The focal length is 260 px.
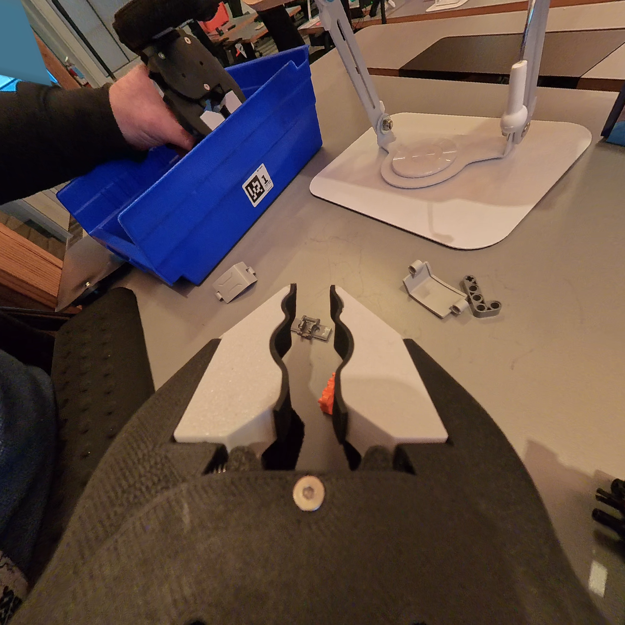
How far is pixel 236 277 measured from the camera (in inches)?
10.17

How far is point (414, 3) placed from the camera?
1.602 metres

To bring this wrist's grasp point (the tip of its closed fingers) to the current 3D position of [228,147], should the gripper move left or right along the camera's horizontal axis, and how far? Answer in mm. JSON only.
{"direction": "left", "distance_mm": 83}

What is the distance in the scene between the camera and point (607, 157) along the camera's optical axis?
0.207 metres

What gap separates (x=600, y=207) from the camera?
0.615 feet

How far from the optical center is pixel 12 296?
1.578 ft

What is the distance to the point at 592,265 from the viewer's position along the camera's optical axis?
16.9cm

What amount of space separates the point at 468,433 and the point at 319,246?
22.7 cm

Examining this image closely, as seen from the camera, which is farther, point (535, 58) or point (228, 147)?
point (228, 147)

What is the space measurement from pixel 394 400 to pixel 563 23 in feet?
1.803

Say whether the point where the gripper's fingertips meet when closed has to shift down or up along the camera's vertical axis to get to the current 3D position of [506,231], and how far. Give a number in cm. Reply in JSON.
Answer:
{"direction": "up", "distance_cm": 4.7}

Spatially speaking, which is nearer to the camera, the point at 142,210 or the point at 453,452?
the point at 453,452

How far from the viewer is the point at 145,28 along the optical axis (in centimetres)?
23.4

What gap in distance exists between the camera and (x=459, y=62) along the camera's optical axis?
1.197 feet

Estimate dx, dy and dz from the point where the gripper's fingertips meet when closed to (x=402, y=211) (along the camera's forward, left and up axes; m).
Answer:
(0.096, -0.085, 0.081)

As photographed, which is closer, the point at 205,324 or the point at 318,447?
the point at 318,447

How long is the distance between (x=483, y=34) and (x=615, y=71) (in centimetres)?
22.4

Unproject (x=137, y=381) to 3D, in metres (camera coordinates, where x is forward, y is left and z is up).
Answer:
(0.236, 0.158, -0.062)

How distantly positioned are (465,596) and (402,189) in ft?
0.945

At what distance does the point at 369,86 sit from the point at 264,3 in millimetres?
114

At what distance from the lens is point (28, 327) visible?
12.97 inches

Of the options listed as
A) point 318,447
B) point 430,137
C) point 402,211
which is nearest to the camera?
point 318,447

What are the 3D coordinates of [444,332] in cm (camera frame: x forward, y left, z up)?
(18.0, -9.1, -1.3)

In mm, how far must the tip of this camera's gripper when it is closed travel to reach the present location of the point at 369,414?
95

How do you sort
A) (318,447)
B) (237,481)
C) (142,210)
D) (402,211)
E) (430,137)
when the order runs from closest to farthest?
1. (237,481)
2. (318,447)
3. (142,210)
4. (402,211)
5. (430,137)

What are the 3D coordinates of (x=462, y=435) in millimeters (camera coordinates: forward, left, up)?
(64, -36, -30)

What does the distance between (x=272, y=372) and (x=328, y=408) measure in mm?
104
